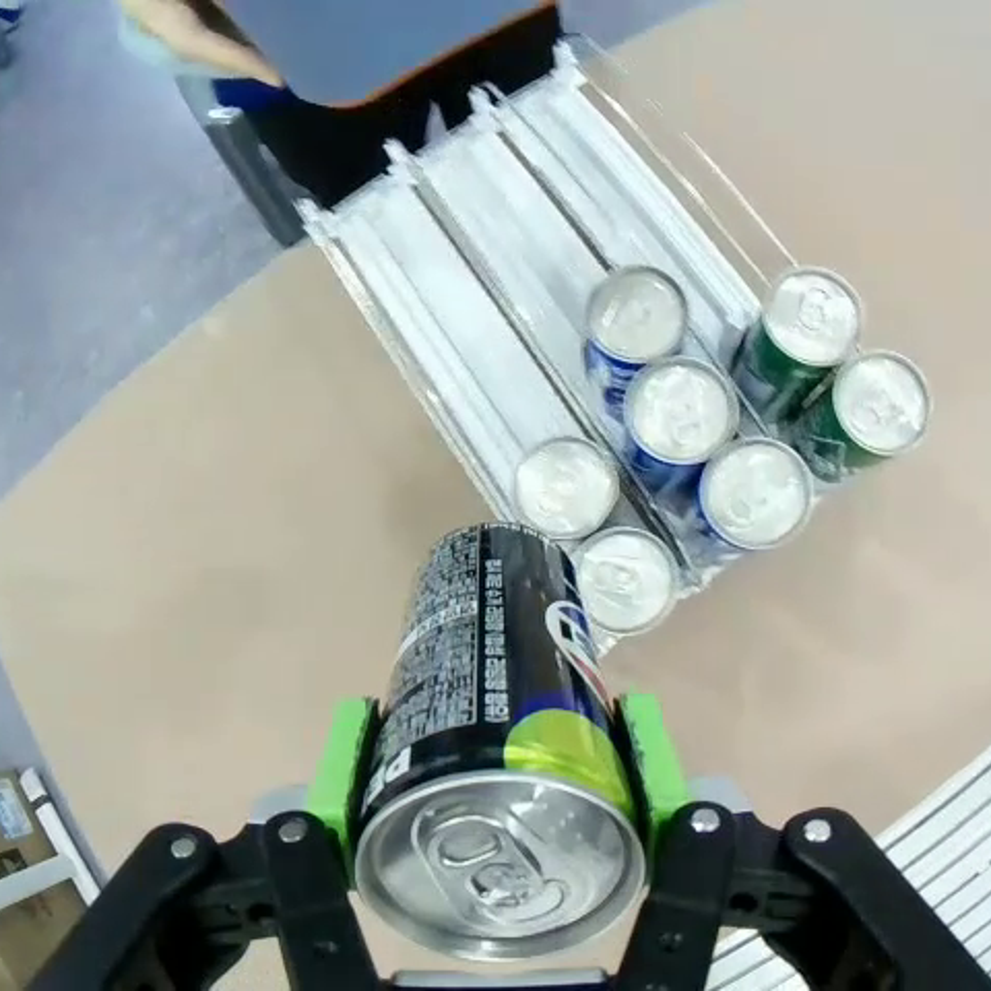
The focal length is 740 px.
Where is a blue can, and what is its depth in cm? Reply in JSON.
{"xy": [636, 304], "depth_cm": 34.9}
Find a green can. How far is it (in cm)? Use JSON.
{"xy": [872, 418], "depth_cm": 32.1}
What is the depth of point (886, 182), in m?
0.469
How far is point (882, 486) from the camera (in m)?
0.450
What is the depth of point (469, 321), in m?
0.505
